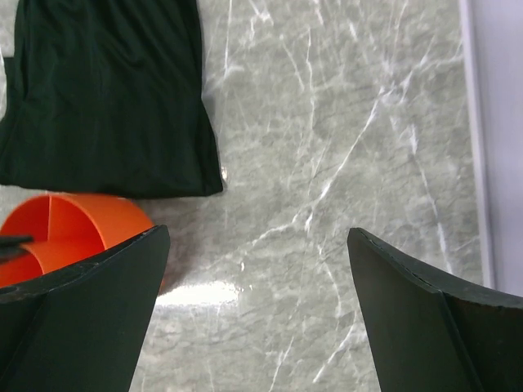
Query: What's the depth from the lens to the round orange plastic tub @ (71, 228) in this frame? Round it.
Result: roughly 33 centimetres
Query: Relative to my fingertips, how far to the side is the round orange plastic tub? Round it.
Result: left 20 centimetres
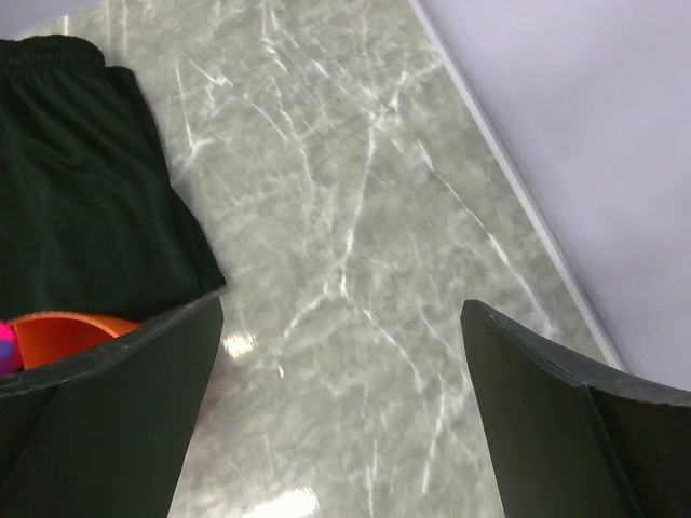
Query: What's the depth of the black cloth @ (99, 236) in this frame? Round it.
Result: roughly 37 centimetres
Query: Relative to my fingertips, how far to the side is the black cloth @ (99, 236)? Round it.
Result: left 22 centimetres
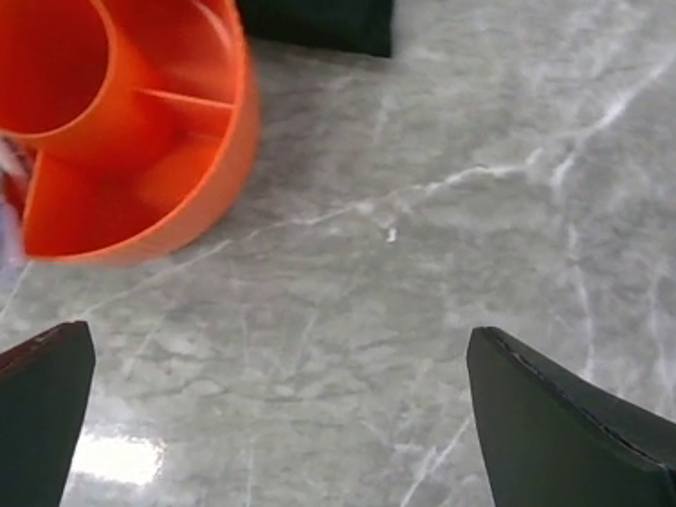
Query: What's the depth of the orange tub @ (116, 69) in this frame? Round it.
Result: roughly 26 centimetres
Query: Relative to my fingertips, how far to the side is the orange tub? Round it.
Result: left 6 centimetres
